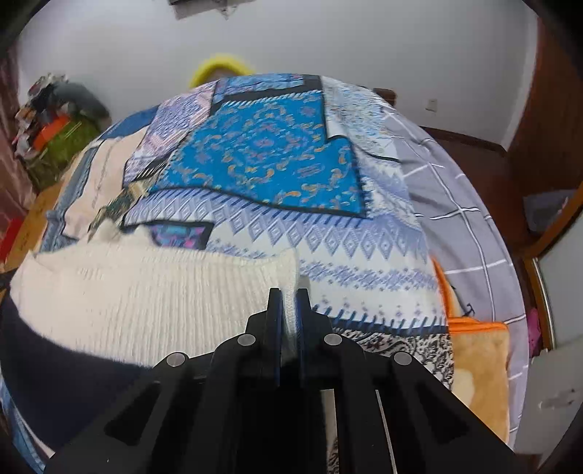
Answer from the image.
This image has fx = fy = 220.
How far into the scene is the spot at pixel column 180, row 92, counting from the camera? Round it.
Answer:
99 cm
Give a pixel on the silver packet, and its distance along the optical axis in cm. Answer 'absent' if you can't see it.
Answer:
absent
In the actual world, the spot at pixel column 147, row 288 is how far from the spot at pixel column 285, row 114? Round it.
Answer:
32 cm
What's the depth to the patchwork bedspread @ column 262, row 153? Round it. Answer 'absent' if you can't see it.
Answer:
28 cm
